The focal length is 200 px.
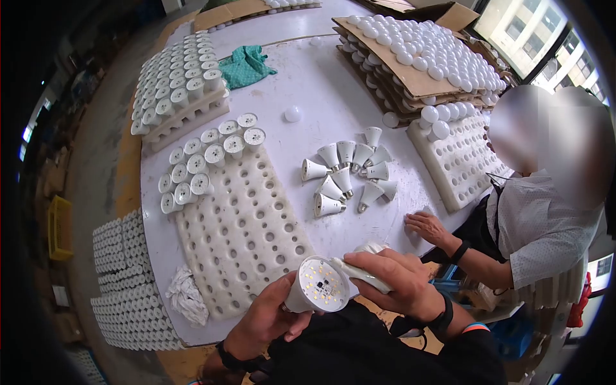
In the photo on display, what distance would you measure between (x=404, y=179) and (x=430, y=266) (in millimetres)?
1066

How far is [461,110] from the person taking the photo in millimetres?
593

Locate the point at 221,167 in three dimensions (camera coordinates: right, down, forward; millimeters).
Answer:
(-307, -79, 565)

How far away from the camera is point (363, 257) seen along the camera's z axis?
17.9 cm

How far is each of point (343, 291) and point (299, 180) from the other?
0.447 meters

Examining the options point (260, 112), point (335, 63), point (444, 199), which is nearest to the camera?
point (444, 199)

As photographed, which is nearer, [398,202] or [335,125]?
[398,202]

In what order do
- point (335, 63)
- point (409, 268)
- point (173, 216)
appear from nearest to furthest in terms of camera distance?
point (409, 268) → point (173, 216) → point (335, 63)

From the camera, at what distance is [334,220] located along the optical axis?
1.921ft

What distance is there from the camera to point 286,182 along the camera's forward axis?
0.612m

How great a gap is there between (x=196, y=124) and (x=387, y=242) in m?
0.829

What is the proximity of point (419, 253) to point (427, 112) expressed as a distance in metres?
0.483

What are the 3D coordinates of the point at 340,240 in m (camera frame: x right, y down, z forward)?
(0.062, 0.141, 0.570)

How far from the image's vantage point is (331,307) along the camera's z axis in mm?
176

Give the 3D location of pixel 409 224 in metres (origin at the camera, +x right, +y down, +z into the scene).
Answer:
(0.286, 0.103, 0.575)

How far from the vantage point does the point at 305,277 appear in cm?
18.9

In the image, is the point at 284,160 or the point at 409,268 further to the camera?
the point at 284,160

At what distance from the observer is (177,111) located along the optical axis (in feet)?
1.691

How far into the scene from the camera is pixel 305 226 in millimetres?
576

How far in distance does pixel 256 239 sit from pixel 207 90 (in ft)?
1.743

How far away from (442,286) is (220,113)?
1.715 meters

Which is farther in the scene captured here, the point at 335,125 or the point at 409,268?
the point at 335,125

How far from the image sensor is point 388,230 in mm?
592
